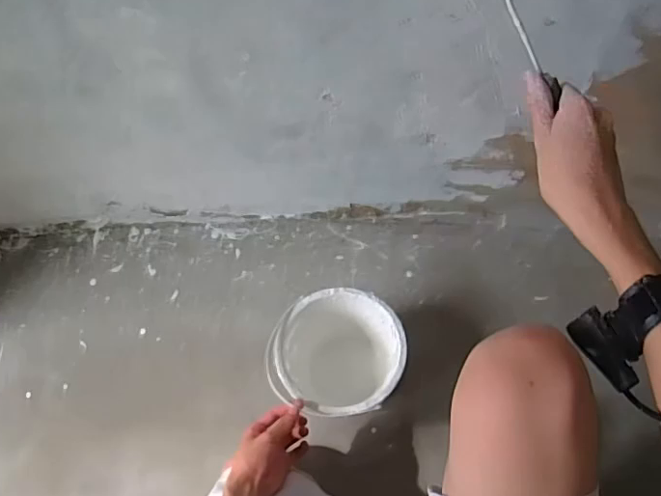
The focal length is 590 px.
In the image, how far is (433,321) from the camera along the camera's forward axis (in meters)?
1.004

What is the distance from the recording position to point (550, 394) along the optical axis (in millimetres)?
367

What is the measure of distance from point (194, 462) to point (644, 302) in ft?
2.406

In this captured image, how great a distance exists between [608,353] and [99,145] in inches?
28.34

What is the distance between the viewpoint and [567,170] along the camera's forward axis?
1.442 feet

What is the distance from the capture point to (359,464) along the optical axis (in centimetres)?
87.2

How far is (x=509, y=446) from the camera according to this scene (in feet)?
1.219

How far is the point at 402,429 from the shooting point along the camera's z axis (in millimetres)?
931

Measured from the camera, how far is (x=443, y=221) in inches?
41.86

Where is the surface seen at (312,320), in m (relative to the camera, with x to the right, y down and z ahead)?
(-0.026, 0.104, 0.846)

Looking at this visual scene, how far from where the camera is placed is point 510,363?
15.14 inches

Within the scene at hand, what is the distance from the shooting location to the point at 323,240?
1.042 metres

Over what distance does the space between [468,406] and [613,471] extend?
0.660 m

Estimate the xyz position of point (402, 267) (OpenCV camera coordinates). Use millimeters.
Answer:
(126, 32, 1030)

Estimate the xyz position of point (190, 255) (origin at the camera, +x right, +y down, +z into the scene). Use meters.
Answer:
(-0.252, 0.012, 1.054)
